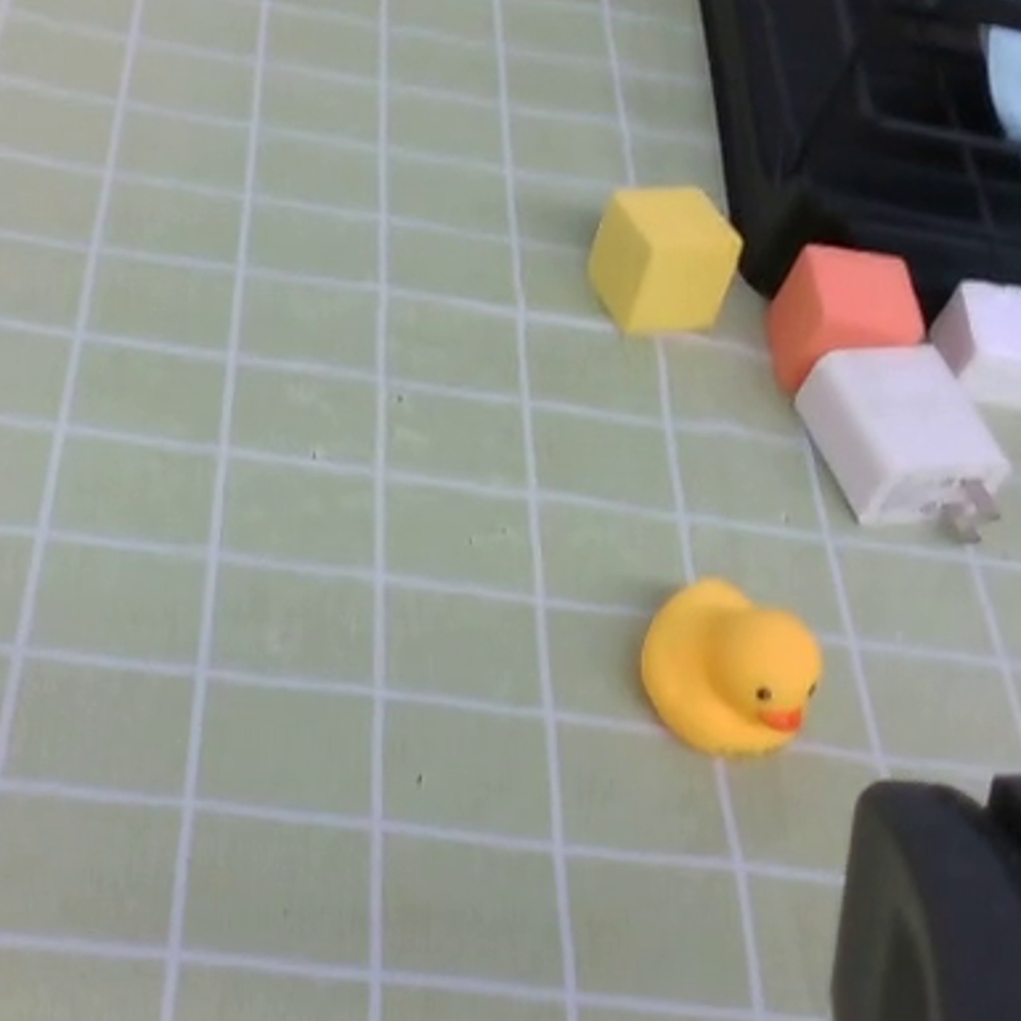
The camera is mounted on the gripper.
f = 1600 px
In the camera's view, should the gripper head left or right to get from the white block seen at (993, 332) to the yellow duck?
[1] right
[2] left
2
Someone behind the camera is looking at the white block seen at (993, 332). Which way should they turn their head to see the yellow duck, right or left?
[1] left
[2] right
1
